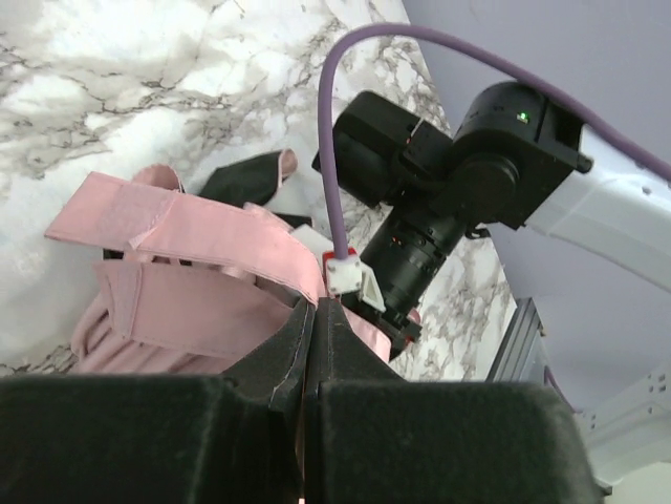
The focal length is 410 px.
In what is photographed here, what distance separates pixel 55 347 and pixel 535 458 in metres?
0.266

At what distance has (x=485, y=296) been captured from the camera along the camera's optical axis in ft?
2.115

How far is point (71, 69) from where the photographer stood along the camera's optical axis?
0.830 feet

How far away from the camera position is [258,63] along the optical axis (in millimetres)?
365

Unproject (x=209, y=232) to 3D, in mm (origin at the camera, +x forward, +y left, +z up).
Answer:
(142, 45, 8)

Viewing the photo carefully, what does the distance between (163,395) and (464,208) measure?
0.262m

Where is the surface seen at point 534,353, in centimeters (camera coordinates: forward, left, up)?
(75.4, -36.2, -17.8)

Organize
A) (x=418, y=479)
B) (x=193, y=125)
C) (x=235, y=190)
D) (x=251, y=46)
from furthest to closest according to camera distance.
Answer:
(x=251, y=46) > (x=193, y=125) > (x=235, y=190) > (x=418, y=479)

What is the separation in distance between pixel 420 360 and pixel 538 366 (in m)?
0.400

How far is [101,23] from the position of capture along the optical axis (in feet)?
0.885

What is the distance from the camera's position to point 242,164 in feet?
0.974

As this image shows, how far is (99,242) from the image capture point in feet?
0.464

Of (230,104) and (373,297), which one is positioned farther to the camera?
(230,104)

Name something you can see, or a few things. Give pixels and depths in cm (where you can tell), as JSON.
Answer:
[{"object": "metal rail", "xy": [513, 336], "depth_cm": 69.5}, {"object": "purple cable", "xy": [327, 137]}]

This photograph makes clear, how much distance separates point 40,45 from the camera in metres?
0.242

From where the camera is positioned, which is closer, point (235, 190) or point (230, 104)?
point (235, 190)

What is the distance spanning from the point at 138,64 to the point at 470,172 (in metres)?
0.237

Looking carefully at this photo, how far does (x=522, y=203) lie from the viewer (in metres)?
0.252
